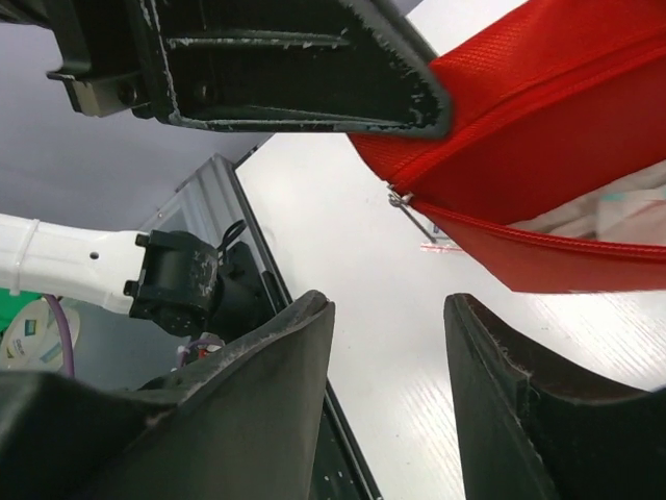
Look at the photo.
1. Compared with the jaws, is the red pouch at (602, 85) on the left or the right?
Pretty sure it's right.
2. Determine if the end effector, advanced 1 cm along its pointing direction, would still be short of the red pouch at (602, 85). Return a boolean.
True
